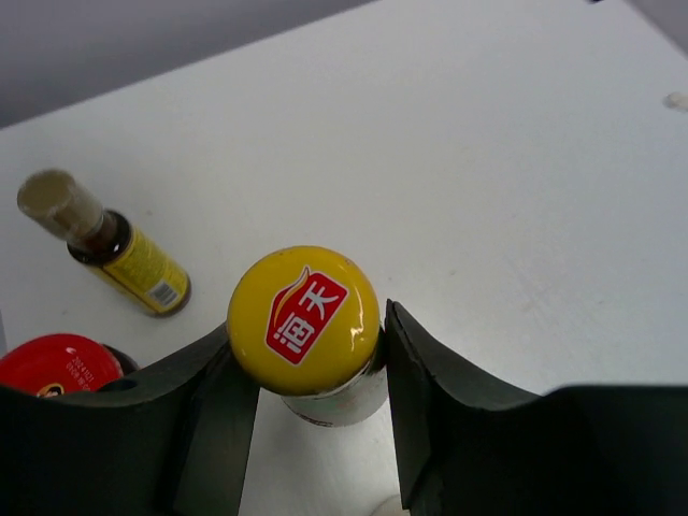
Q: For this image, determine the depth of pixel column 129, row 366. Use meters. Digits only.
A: 0.205
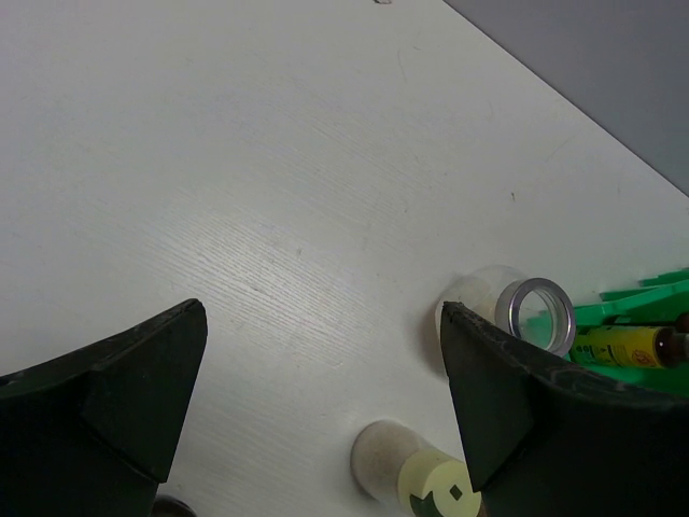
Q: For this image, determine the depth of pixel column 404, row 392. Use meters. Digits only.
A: 0.393
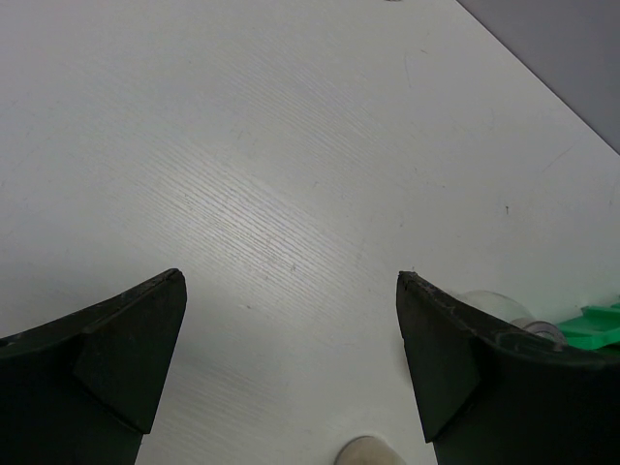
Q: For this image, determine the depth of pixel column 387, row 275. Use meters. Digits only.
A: 0.369
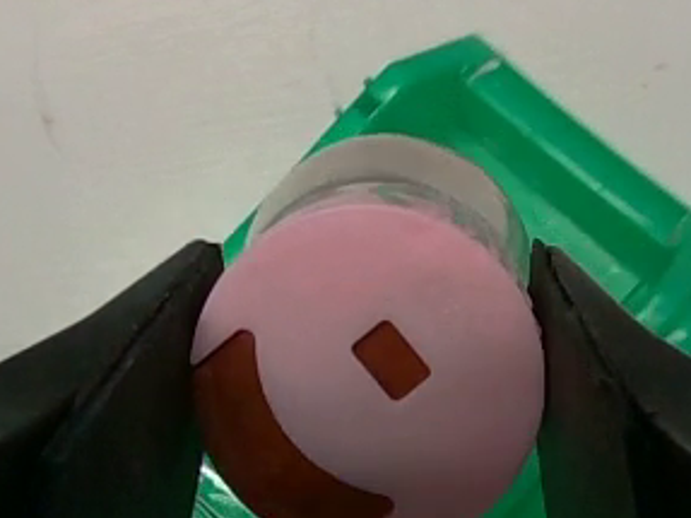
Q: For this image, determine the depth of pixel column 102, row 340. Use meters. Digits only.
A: 0.106
